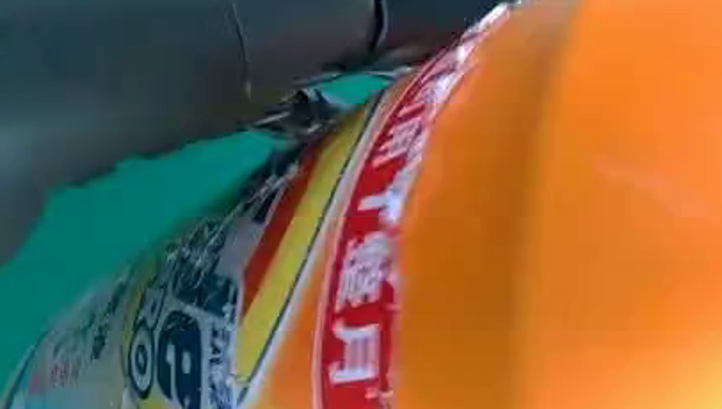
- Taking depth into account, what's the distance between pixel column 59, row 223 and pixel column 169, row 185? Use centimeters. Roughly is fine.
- Approximately 8 centimeters.
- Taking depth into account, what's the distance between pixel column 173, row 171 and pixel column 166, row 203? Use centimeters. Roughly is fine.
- Approximately 2 centimeters.
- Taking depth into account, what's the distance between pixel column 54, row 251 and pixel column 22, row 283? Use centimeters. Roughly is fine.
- Approximately 2 centimeters.
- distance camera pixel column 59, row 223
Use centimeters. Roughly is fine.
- Approximately 43 centimeters.
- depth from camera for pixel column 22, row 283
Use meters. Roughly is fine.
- Approximately 0.41 meters.
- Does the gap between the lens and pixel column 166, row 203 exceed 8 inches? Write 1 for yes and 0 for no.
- 1
